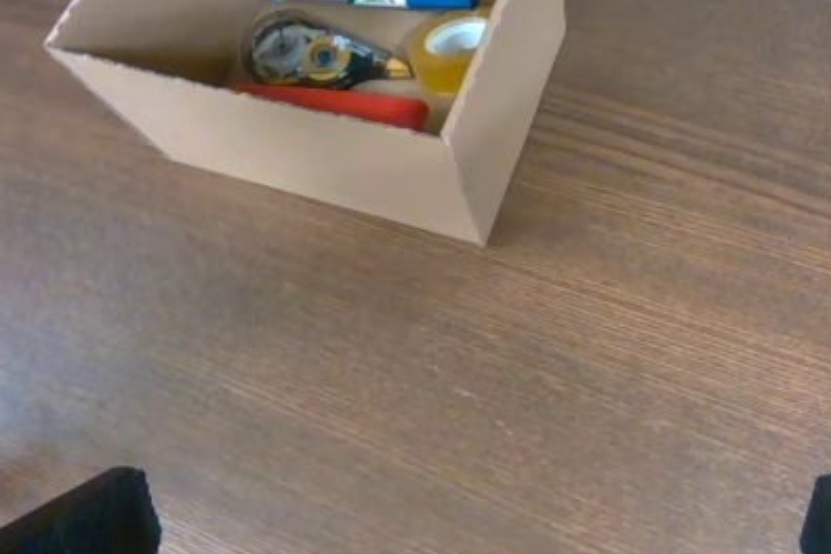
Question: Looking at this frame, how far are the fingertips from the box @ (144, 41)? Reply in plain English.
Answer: From the end effector fingertips to the box @ (144, 41) it is 32.5 centimetres.

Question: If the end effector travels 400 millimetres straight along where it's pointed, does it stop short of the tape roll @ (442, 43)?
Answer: nope

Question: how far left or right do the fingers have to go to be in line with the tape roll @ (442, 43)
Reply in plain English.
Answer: The TCP must translate sideways to align with the tape roll @ (442, 43), by 2.3 centimetres left.

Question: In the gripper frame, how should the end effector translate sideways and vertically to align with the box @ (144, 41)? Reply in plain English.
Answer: To center the box @ (144, 41) on the tool axis, the gripper moves 16.9 centimetres left and 2.7 centimetres up.

